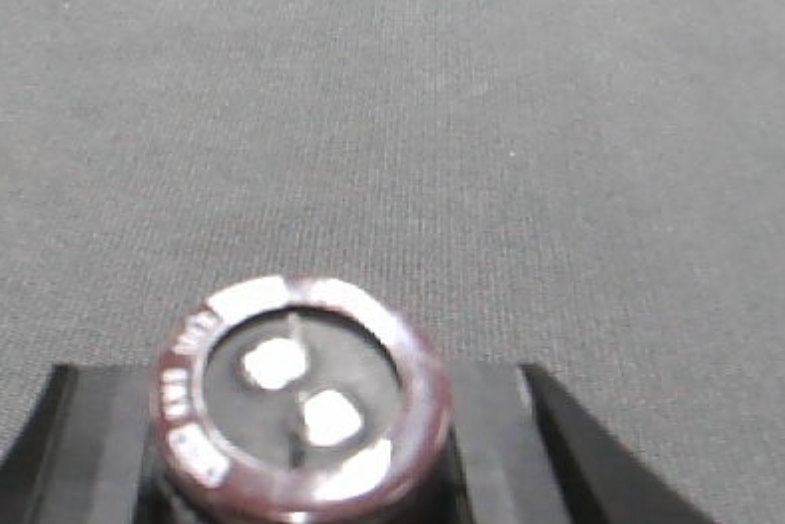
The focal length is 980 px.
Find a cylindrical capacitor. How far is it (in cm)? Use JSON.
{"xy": [301, 401], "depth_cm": 9.8}
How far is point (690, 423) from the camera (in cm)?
28.8
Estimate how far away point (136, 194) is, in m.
0.348
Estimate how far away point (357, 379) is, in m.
0.099
